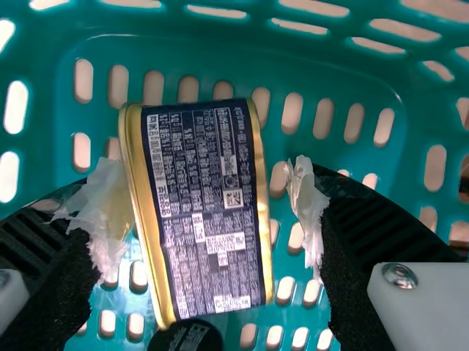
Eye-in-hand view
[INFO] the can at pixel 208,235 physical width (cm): 4.9
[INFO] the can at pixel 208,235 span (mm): 85
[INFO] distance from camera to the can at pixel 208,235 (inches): 4.2
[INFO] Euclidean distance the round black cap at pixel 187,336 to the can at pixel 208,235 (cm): 7.7
